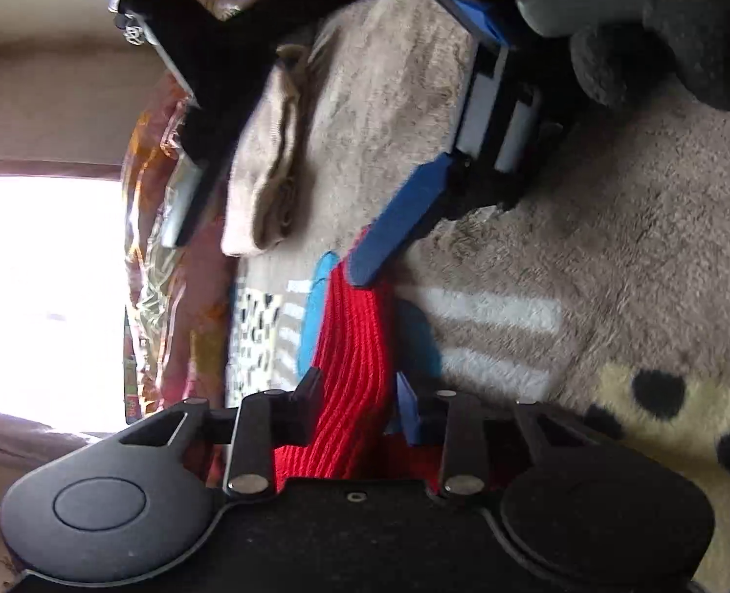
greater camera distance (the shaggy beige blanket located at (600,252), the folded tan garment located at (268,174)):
the folded tan garment
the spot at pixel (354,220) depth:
229 millimeters
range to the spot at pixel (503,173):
107 millimeters
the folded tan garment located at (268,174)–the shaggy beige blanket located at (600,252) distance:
334 millimeters
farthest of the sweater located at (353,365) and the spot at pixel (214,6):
the spot at pixel (214,6)
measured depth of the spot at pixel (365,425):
146 millimeters
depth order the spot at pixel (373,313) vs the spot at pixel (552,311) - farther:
the spot at pixel (373,313)
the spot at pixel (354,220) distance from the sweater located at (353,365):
100 millimeters
